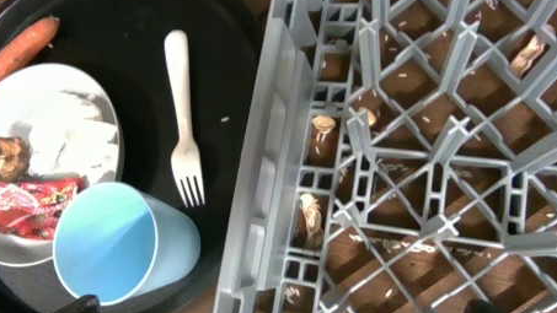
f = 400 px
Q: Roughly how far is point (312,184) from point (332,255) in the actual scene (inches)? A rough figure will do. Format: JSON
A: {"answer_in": 2}
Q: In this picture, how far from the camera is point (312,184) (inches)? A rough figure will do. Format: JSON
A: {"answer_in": 12}
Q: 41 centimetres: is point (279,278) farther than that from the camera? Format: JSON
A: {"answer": false}
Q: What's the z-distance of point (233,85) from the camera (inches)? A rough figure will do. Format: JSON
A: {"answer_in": 14}
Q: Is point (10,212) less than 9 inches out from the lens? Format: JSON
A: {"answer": false}
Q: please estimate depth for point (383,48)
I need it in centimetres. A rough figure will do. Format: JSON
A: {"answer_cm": 32}
